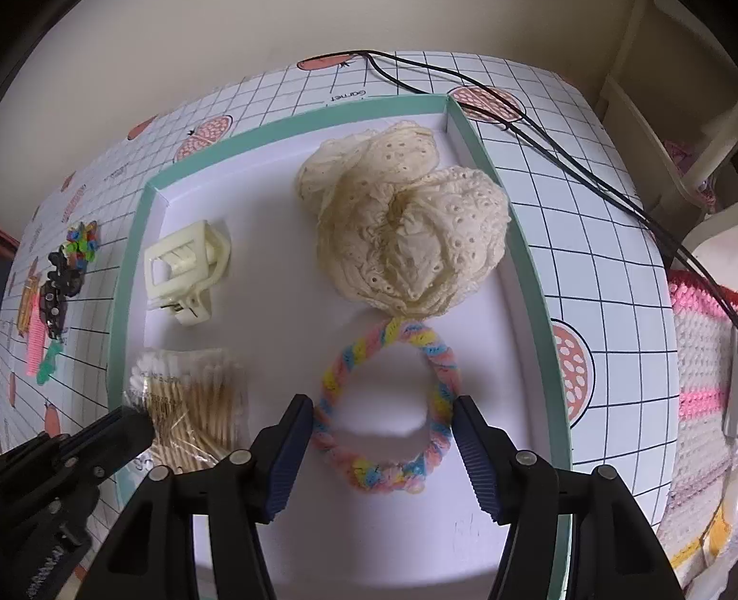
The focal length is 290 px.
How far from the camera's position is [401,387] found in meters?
0.13

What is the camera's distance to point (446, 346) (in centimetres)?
12.7

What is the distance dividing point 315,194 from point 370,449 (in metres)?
0.12

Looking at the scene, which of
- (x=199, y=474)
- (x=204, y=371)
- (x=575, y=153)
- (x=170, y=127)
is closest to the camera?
(x=199, y=474)

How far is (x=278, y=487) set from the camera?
0.07 m

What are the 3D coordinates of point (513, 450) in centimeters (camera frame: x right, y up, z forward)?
(4.5, -4.6, 7.4)

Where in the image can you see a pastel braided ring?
(385, 407)

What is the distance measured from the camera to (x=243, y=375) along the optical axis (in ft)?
0.44

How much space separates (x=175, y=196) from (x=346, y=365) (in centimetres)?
19.5

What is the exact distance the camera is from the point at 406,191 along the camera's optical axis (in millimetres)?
120

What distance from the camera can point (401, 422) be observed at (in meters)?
0.12

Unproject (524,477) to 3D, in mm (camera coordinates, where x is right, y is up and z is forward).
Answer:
(42, -48, 61)

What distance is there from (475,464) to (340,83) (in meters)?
0.29

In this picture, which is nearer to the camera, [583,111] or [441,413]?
[441,413]

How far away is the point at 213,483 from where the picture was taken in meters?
0.06

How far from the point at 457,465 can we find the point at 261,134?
0.735 feet

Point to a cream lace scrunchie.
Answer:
(406, 230)

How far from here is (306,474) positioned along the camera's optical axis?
0.387ft

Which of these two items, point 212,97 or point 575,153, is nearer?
point 575,153
